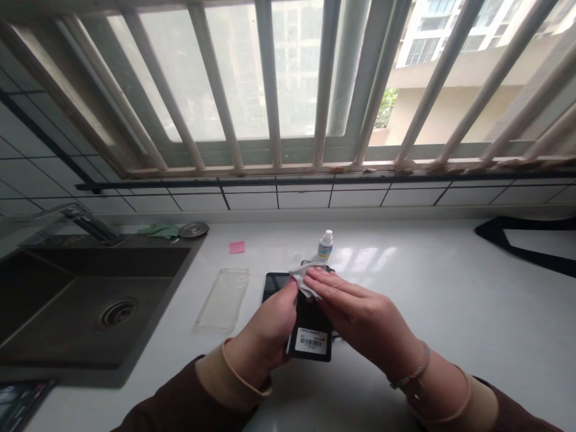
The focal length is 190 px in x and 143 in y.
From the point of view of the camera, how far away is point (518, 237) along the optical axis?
1.572 feet

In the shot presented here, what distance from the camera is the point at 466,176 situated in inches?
19.73

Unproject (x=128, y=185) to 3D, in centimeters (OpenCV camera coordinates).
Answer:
(-43.7, -11.2, 50.9)

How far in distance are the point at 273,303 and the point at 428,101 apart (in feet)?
1.786

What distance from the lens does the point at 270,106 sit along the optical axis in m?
0.378

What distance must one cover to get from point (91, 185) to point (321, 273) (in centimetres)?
66.0

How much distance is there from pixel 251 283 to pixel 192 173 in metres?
0.391

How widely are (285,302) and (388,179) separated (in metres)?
0.455

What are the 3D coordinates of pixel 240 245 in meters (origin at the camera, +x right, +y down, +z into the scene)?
(-0.129, 0.107, 0.519)

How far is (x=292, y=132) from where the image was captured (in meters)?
0.556

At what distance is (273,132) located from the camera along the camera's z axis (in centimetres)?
42.3

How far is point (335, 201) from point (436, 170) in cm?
25.3

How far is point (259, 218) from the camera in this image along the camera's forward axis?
588 millimetres

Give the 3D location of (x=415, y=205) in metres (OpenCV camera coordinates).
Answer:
(0.370, -0.041, 0.576)

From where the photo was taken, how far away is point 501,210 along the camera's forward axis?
1.815 ft

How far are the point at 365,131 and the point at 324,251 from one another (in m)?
0.361

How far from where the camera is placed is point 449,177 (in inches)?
19.86

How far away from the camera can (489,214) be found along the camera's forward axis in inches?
22.10
